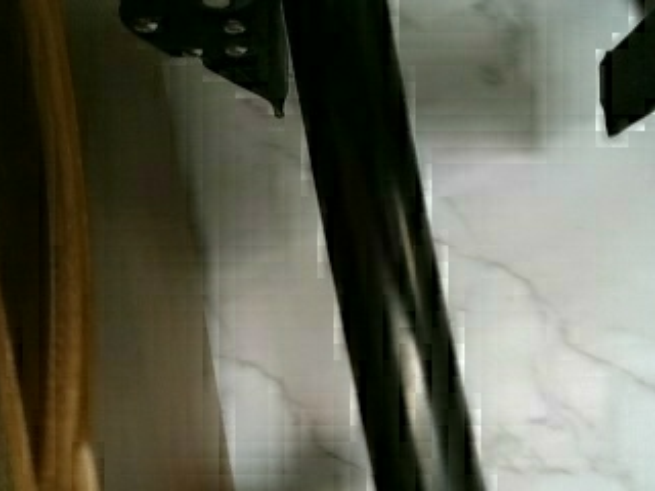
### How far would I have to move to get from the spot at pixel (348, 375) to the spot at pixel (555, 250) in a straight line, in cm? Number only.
7.8

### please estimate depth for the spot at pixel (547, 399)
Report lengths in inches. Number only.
8.0

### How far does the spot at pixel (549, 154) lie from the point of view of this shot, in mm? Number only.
207

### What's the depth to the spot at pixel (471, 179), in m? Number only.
0.208

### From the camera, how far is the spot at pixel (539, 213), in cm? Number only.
20.7

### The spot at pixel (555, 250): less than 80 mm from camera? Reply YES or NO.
NO.

